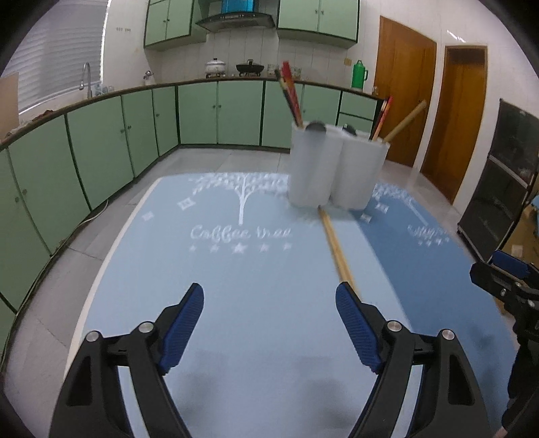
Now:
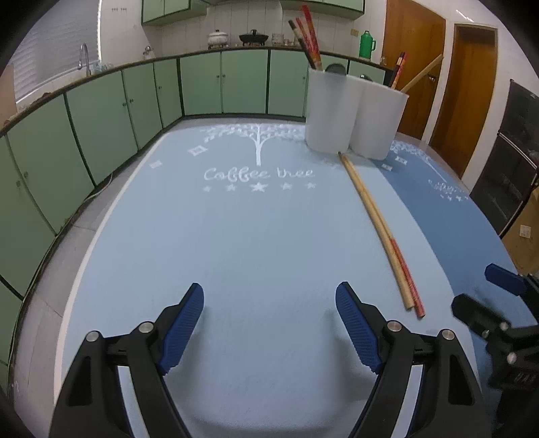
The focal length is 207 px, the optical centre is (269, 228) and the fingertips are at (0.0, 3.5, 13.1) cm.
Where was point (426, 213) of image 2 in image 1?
[400, 265]
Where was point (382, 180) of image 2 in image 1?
[359, 235]
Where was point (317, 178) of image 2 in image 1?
[294, 237]
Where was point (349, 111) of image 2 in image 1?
[328, 167]
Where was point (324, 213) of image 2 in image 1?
[296, 275]
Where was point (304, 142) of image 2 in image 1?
[286, 195]
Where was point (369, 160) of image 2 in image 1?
[348, 212]
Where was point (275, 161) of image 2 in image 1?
[256, 219]
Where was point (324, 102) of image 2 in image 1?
[305, 159]
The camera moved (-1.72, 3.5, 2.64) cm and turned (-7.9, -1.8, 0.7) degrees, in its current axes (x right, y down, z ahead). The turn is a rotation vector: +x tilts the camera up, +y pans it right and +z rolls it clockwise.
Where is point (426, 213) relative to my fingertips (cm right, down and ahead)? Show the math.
Same point in image 1: (400, 265)
Lens distortion: too large to triangulate
Depth by eye ≈ 20.9 cm
Right of the camera ≈ 20.3 cm
Down from the camera ≈ -2.0 cm
From the fingertips = (right, down, depth) - fingertips = (20.3, -2.0, 20.9) - (0.0, 3.5, 13.1) = (20.3, -5.5, 7.8) cm
If I closed now, would that point be between the fingertips? no
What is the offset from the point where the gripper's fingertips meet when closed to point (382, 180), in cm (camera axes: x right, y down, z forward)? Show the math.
Same point in image 1: (359, 235)
Lens distortion: too large to triangulate
Depth by eye ≈ 24.9 cm
Right of the camera ≈ 15.7 cm
Down from the camera ≈ -6.7 cm
From the fingertips = (right, down, depth) - fingertips = (15.7, -6.7, 24.9) - (0.0, 3.5, 13.1) = (15.7, -10.2, 11.8) cm
If I closed now, would that point be between the fingertips? no
